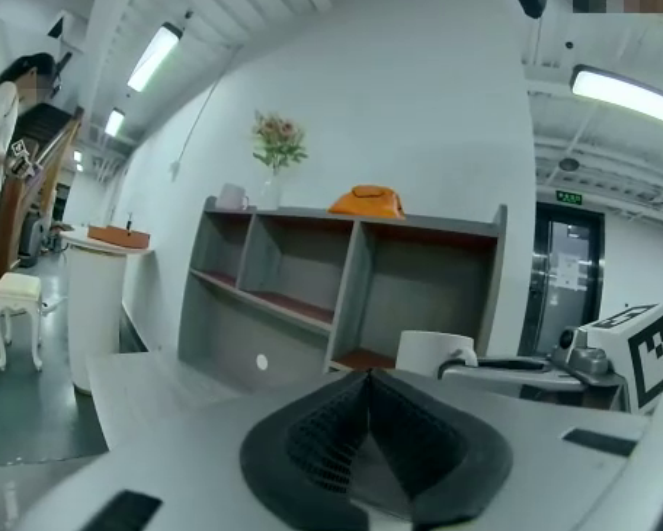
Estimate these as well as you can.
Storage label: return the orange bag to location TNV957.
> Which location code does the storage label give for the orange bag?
The storage label gives the location code TNV957.
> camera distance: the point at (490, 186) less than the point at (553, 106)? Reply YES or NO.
YES.
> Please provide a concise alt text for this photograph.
A wide-angle view from a gripper shows a grey shelving unit against a white wall, with flowers and an orange bag on top.
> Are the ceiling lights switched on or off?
The ceiling lights are switched on.
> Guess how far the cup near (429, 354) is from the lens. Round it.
18 centimetres.
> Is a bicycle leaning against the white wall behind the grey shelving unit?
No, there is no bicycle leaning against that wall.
